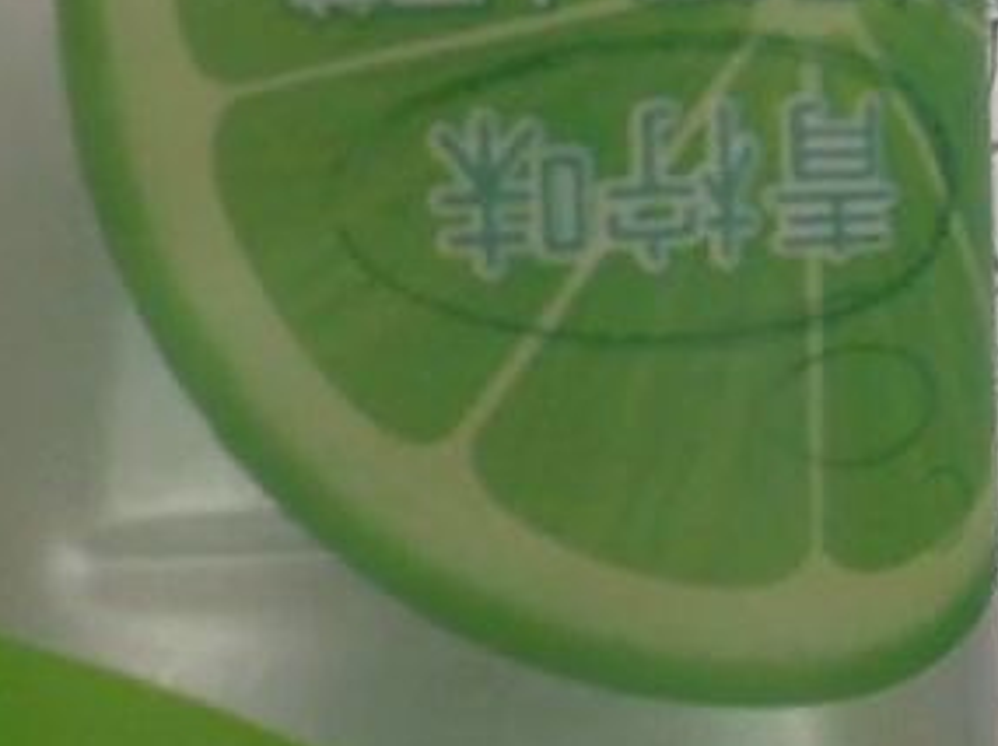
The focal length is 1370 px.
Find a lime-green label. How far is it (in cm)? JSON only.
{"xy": [537, 155], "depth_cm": 5.3}
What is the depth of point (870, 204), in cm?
5.6
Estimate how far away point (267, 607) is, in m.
0.053
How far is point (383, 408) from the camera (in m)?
0.053
